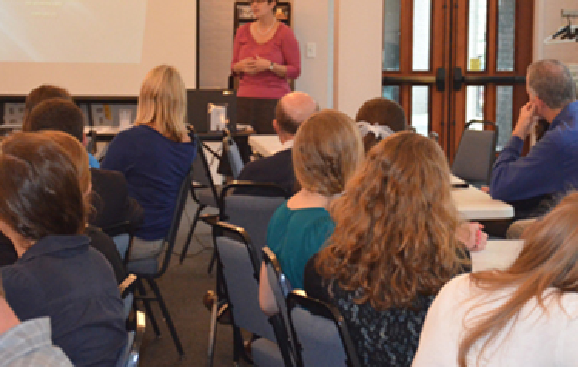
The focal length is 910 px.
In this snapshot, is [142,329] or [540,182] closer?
[142,329]

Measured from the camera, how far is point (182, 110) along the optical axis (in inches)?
170

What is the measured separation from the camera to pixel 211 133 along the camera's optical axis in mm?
6009

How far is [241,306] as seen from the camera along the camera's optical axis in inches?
115

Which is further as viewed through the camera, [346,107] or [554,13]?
[554,13]

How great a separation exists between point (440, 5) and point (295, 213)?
6.37 meters

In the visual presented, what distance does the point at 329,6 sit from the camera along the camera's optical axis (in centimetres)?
809

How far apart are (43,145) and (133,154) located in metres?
1.99

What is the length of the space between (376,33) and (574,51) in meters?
3.25

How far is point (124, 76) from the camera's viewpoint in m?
8.23

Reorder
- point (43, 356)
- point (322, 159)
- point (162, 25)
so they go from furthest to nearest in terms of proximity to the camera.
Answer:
1. point (162, 25)
2. point (322, 159)
3. point (43, 356)

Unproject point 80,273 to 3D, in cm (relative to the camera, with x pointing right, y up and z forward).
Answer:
(-46, -20, 202)

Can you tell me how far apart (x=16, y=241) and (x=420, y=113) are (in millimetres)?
7002

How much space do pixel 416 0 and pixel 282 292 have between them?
22.0 ft

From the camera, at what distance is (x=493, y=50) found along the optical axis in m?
8.75

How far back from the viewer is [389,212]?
7.04 feet

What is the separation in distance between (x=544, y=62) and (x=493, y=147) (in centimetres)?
139

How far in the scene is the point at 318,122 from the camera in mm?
2787

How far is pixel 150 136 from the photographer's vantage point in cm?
415

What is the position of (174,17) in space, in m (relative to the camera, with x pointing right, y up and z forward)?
(-1.03, 1.50, 8.19)

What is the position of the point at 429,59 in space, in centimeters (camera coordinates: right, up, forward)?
(137, 121, 876)

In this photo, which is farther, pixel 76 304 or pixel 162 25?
pixel 162 25

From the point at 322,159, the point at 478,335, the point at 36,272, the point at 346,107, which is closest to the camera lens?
the point at 478,335
